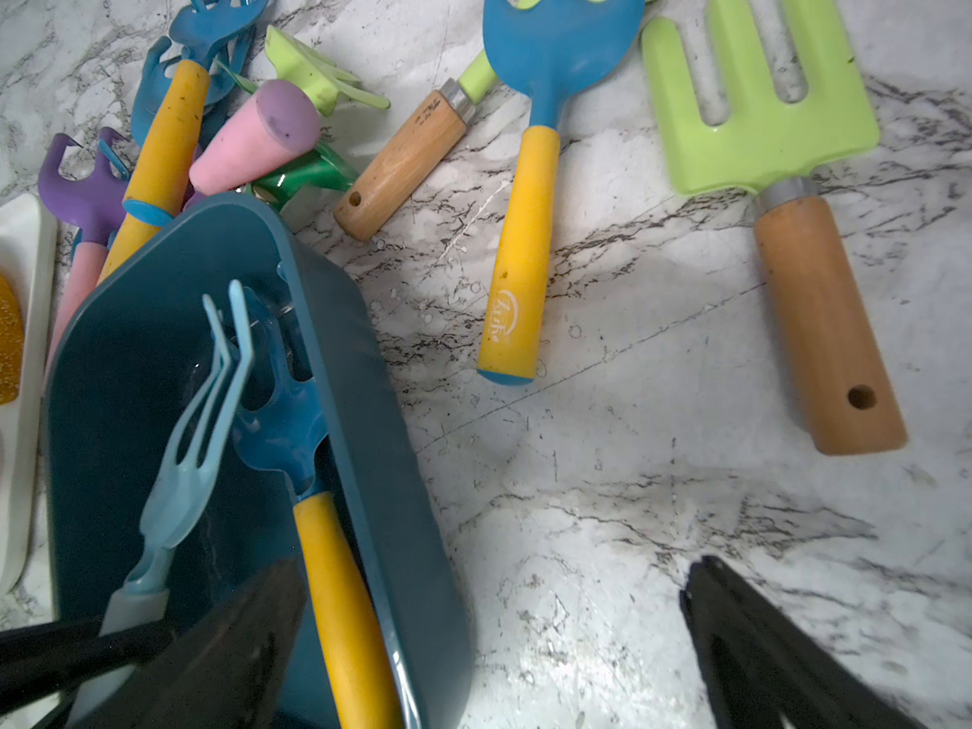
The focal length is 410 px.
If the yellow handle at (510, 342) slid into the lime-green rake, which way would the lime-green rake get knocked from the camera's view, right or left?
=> Right
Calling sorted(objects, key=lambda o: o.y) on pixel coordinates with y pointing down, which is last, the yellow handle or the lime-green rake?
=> The yellow handle
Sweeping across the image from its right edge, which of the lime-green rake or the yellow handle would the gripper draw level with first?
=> The lime-green rake
